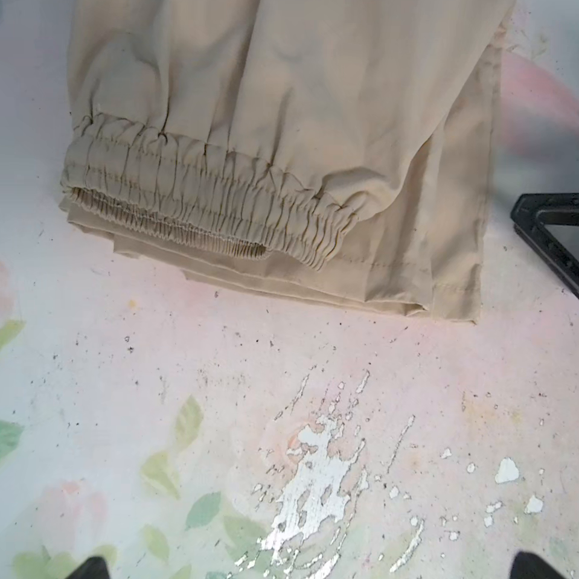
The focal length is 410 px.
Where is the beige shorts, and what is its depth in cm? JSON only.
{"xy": [285, 74], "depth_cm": 19.6}
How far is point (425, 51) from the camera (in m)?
0.203
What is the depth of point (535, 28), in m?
0.340
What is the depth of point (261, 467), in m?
0.274
